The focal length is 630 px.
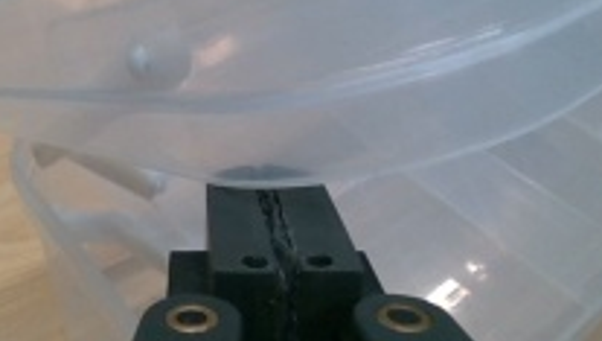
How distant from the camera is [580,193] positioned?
1.284 feet

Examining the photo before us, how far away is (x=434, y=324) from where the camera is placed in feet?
0.247

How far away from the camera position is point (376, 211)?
14.01 inches

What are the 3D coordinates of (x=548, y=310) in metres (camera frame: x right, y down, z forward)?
(0.116, 0.067, 0.325)

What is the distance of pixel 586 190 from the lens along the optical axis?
0.395 meters

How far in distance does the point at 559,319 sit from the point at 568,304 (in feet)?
0.039

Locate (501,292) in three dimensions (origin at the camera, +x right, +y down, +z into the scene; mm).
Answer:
(96, 60, 328)

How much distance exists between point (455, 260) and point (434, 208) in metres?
0.036

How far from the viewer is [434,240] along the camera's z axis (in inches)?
13.67

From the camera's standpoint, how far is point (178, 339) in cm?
6.9

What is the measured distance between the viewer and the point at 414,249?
1.116ft

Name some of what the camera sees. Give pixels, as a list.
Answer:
- divided tray (597, 193)

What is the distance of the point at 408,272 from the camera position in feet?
1.078
